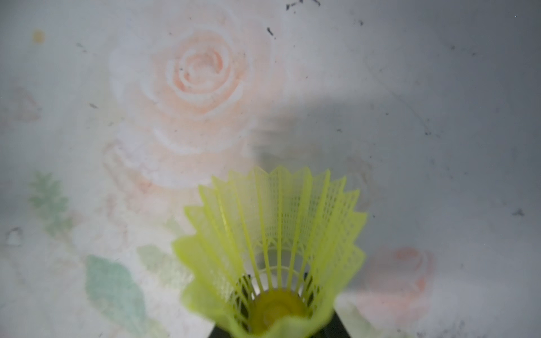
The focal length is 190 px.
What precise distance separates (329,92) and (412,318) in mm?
125

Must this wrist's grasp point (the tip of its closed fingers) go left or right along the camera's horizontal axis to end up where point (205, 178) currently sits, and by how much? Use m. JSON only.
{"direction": "left", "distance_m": 0.037}

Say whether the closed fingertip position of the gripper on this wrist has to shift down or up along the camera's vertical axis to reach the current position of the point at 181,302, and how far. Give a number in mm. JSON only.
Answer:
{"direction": "down", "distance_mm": 18}

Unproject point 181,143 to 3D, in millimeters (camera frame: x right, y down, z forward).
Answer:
(-49, -16, 102)

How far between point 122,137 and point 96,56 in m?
0.04

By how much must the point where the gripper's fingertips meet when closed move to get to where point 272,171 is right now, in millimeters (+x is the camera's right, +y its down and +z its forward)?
(0, -52, 6)

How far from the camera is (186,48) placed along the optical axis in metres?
0.10

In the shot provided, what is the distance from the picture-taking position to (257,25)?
0.10m

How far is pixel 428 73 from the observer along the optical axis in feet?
0.31

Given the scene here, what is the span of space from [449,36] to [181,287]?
18.7 centimetres

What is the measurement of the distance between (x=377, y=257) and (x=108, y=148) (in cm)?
15.7

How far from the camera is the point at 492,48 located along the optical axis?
93 mm

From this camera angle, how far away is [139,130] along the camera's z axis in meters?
0.10

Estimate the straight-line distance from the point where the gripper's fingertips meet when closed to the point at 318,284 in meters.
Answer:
0.02

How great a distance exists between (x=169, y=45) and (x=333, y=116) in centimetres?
9.1

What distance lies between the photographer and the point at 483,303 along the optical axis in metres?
0.10

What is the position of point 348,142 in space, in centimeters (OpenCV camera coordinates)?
(4.0, -1.6, 9.9)

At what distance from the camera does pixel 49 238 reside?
0.11 meters

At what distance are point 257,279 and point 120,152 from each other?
0.322 feet

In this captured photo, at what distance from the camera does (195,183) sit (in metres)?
0.10

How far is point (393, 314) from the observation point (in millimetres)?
107

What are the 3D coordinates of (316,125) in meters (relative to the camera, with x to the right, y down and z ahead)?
(0.023, -0.024, 0.099)
